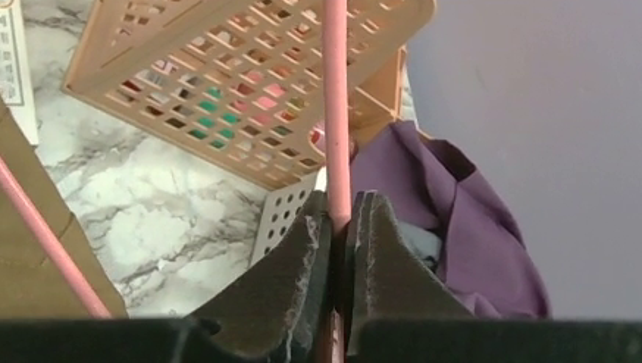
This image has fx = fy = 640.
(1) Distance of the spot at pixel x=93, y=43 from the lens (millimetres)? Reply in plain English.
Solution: The range from the camera to the spot at pixel x=93, y=43 is 467 millimetres.
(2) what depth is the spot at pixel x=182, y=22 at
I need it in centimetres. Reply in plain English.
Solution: The camera is separated from the spot at pixel x=182, y=22 by 38 centimetres.
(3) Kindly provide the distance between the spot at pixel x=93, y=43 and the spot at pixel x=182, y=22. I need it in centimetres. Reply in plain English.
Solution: The 3D distance between the spot at pixel x=93, y=43 and the spot at pixel x=182, y=22 comes to 12 centimetres.
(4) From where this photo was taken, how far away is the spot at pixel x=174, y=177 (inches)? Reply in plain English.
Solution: The camera sees the spot at pixel x=174, y=177 at a depth of 20 inches.
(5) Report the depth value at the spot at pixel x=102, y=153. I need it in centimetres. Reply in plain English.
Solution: The distance between the lens and the spot at pixel x=102, y=153 is 48 centimetres.
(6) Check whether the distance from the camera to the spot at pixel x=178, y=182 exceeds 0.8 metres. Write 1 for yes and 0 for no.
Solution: 0
